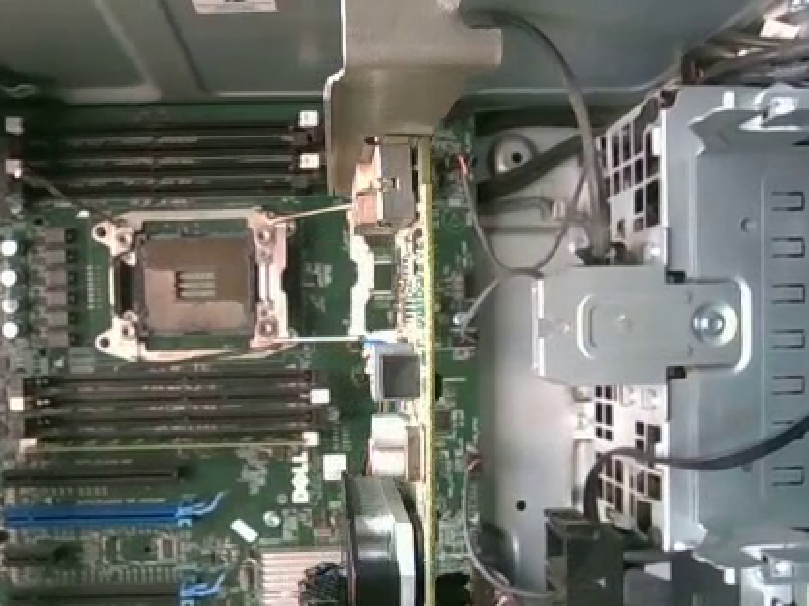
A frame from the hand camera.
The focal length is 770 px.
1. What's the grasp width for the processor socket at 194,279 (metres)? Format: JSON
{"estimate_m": 0.086}
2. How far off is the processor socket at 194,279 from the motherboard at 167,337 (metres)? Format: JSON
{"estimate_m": 0.033}
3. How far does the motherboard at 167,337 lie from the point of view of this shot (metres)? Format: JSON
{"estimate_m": 0.388}
